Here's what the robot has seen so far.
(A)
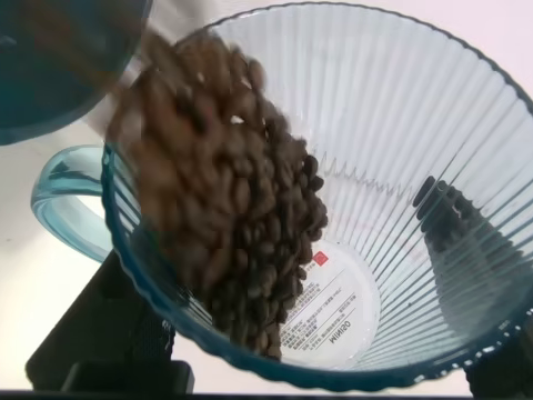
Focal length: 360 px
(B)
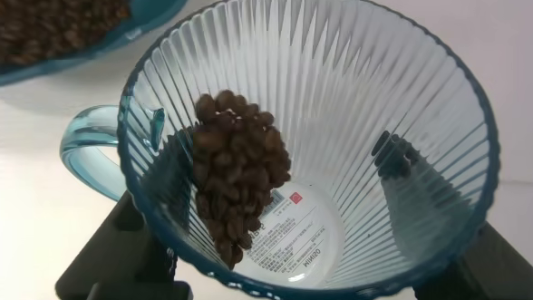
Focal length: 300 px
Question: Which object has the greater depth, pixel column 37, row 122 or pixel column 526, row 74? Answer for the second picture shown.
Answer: Pixel column 526, row 74

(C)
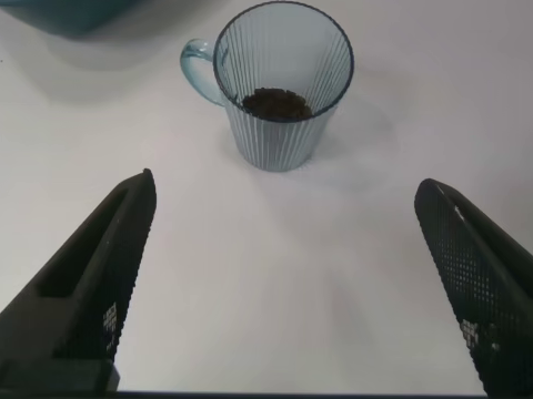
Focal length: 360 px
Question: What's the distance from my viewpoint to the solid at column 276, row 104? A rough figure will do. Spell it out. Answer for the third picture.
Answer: Twelve inches

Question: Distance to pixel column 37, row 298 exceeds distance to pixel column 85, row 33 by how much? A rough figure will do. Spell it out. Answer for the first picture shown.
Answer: Seven inches

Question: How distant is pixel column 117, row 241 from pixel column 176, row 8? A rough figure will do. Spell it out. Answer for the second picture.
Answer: Seven inches

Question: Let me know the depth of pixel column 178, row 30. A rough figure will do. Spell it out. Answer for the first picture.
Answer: Eleven inches

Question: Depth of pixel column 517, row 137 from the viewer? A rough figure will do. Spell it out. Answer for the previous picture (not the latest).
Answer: Fifteen inches

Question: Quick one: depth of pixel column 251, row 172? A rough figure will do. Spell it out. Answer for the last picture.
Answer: Twelve inches

